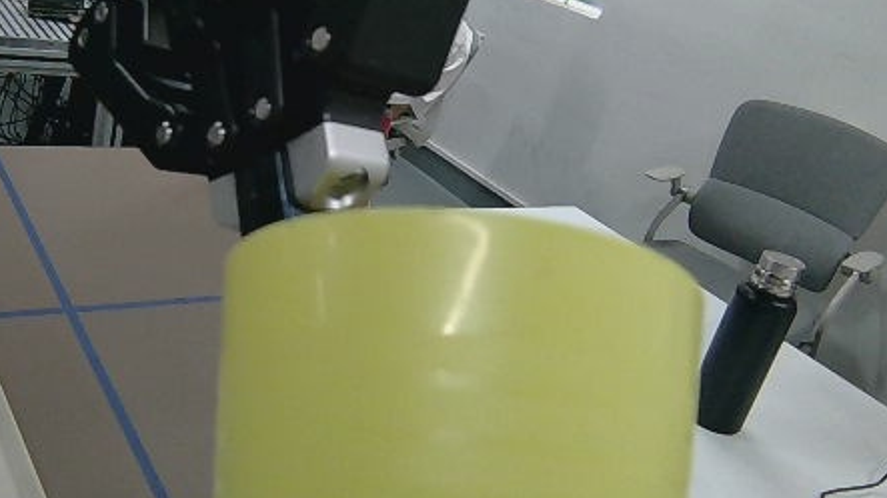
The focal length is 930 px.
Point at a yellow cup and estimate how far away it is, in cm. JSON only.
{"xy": [457, 389], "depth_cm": 10.4}
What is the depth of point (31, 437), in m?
0.709
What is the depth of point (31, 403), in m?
0.745
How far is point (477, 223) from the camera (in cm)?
10.7
